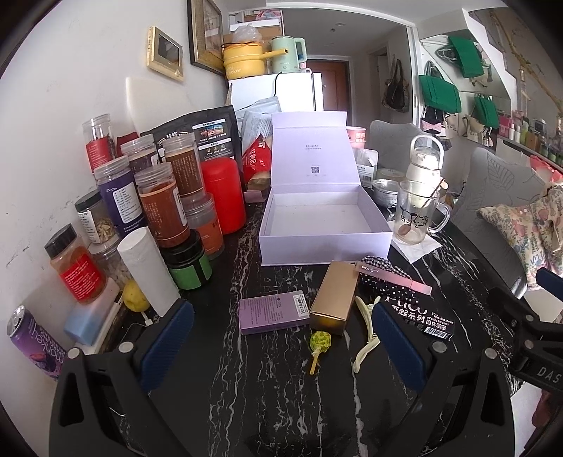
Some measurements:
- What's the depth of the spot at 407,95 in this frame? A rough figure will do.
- 155cm
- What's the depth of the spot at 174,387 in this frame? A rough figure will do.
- 19cm
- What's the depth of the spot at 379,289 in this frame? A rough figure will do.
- 28cm
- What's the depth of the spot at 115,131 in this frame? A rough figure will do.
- 31cm
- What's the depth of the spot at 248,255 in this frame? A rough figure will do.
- 40cm
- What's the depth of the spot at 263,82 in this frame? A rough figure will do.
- 92cm
